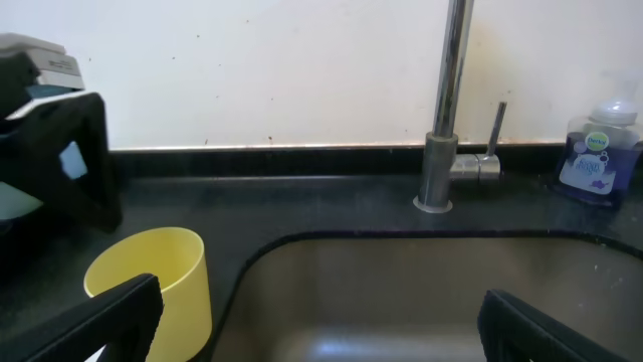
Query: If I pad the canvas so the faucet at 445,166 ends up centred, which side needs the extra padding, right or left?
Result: right
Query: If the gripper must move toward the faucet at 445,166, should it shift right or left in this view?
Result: right
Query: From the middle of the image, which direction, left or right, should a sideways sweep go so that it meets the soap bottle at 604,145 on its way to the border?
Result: right
